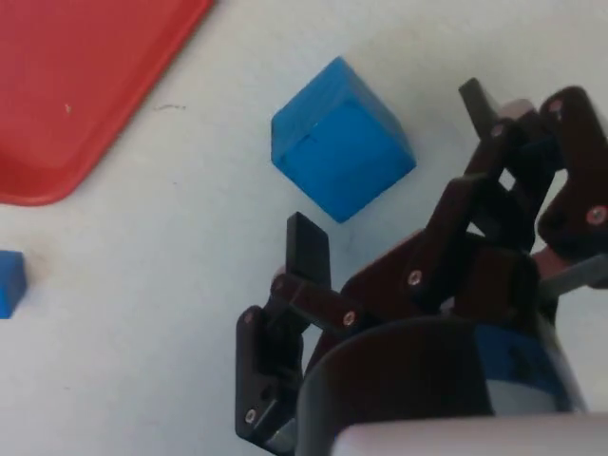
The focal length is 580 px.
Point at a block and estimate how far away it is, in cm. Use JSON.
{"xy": [340, 146], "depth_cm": 25.8}
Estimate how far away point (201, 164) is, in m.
0.315
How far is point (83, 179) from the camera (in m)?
0.303
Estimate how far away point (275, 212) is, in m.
0.335
